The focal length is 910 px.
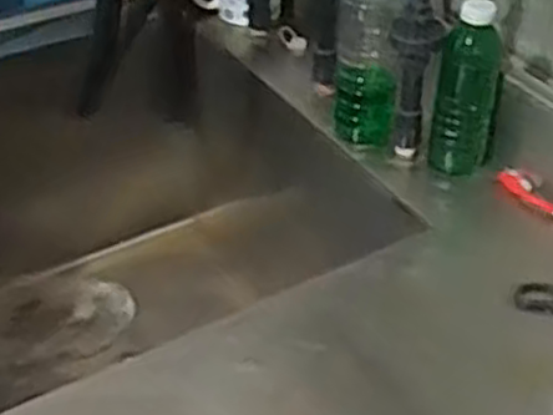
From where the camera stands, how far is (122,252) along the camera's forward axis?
1.31 metres

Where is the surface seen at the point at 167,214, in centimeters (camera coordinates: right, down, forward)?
(-15.9, 1.1, 133.9)

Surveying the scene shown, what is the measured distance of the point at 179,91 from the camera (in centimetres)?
125.3

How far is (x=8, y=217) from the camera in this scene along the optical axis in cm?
128.8

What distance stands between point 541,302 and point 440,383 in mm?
224

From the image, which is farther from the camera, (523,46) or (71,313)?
(71,313)

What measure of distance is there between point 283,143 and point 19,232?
402mm

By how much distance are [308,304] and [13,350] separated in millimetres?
611

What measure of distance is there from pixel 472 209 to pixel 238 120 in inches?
14.74

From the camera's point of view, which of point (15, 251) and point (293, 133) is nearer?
point (293, 133)

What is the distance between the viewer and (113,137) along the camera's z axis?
1283mm

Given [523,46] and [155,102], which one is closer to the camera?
[523,46]

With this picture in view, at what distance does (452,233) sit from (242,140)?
1.163ft

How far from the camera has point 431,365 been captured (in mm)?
975

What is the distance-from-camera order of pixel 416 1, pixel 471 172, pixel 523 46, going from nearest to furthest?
pixel 416 1, pixel 471 172, pixel 523 46

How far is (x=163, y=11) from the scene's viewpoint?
45.69 inches

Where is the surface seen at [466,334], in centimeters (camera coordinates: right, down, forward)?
(19.8, 13.2, 94.3)

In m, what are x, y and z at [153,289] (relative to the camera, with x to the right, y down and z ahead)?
(-0.170, 0.114, 1.277)

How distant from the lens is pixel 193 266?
128.4cm

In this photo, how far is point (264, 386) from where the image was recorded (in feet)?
2.40

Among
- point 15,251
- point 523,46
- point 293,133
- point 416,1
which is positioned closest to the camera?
point 416,1

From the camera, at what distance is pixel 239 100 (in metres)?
1.17

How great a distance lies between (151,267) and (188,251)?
2.24 inches
